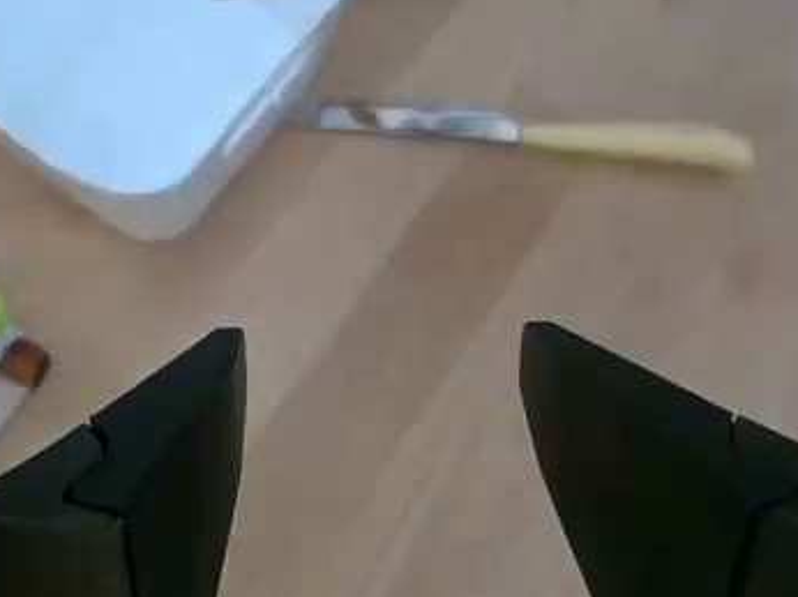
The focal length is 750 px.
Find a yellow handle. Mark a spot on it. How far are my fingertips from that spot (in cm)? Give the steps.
Where the fingertips would meet: pixel (377, 350), depth ≈ 11.0 cm
Yellow handle: pixel (667, 144), depth ≈ 33.4 cm
Ahead = object depth - fingertip depth = 33.4 - 11.0 = 22.4 cm
Right of the fingertips ≈ 15.2 cm
Down from the fingertips ≈ -5.3 cm
Distance = sqrt(ahead^2 + right^2 + down^2) = sqrt(22.4^2 + 15.2^2 + (-5.3)^2) = 27.6 cm
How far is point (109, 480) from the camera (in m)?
0.063
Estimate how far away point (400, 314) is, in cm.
30.2
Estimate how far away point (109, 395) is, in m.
0.284
